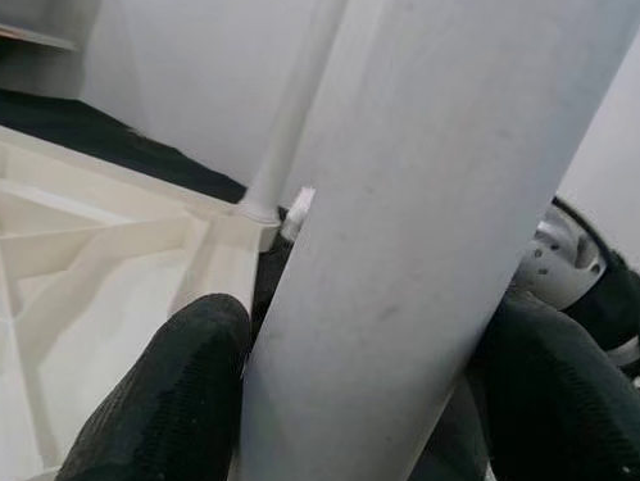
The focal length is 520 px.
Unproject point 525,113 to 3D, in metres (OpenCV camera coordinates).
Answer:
(0.026, -0.016, 0.068)

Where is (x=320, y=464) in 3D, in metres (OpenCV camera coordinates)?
(0.000, 0.036, 0.082)

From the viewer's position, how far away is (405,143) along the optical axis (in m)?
0.070

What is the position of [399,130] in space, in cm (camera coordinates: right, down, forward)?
(1.1, -1.5, 7.0)

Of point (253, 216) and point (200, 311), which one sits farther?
point (253, 216)

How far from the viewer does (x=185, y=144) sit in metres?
0.845

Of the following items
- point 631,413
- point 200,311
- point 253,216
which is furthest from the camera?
point 253,216

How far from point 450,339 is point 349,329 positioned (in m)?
0.015

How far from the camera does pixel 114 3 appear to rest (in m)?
0.841

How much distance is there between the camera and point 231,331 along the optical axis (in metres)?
0.083

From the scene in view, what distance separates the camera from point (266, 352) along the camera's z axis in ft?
0.271

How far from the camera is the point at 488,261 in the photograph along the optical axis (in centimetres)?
7.3

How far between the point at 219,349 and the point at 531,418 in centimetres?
4.6

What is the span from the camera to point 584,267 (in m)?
0.307

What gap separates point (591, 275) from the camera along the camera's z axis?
30.5cm

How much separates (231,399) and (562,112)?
6.2 cm

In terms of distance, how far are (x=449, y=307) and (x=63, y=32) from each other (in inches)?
37.12

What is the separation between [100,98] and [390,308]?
920mm

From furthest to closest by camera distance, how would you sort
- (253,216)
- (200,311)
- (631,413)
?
1. (253,216)
2. (200,311)
3. (631,413)

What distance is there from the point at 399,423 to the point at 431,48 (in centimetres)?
5.5

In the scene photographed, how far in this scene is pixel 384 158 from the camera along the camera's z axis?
71 millimetres

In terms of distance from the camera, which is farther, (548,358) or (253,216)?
(253,216)
